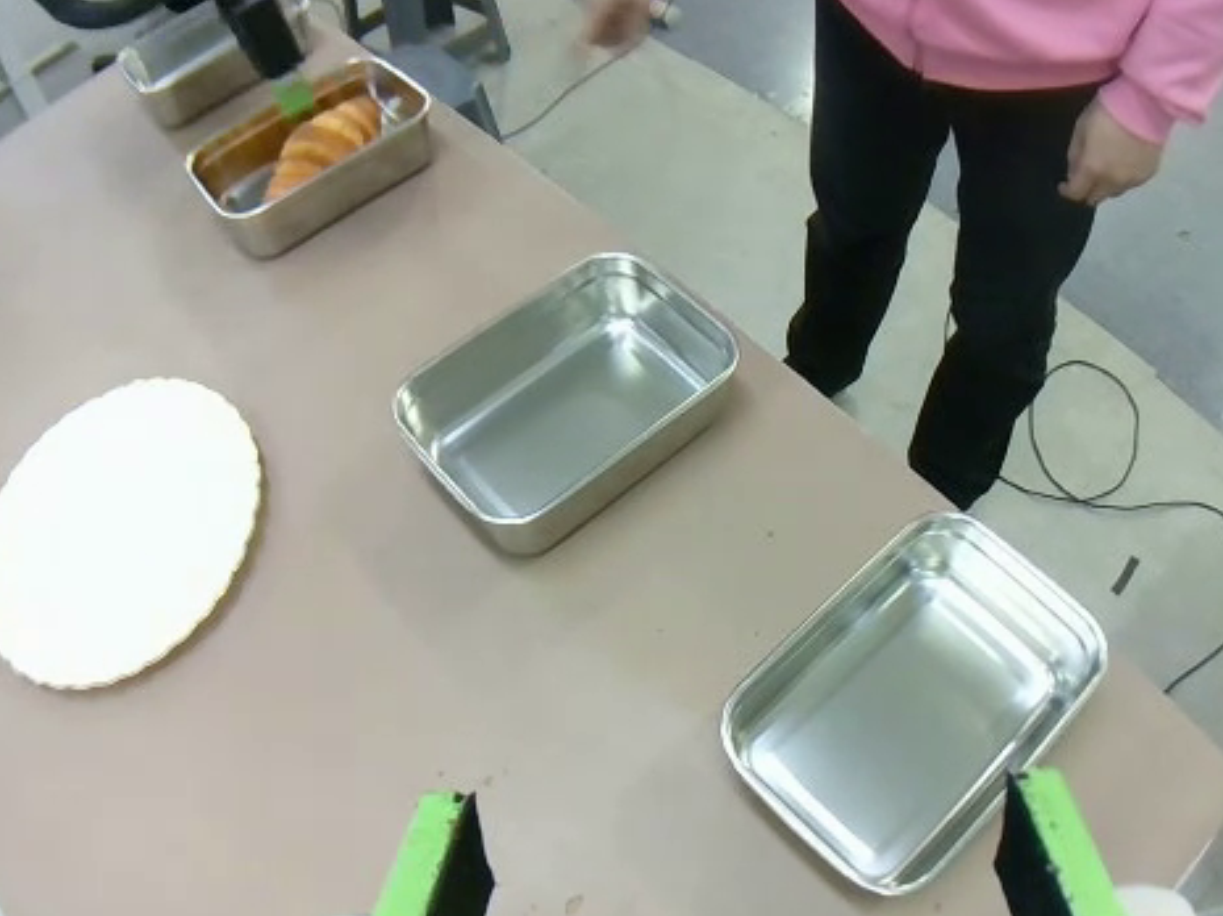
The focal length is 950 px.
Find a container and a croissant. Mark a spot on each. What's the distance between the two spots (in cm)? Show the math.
Container: pixel (566, 398), depth ~ 59.2 cm
Croissant: pixel (351, 127), depth ~ 66.9 cm
Difference across the image ~ 30.5 cm
Depth difference = 66.9 - 59.2 = 7.7 cm
Distance = sqrt(difference across the image**2 + depth difference**2) = sqrt(30.5**2 + 7.7**2) = 31.5 cm
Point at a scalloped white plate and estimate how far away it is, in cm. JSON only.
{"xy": [122, 522], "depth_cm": 54.1}
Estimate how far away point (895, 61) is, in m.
0.923
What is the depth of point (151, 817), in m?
0.461
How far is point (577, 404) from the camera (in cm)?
59.0
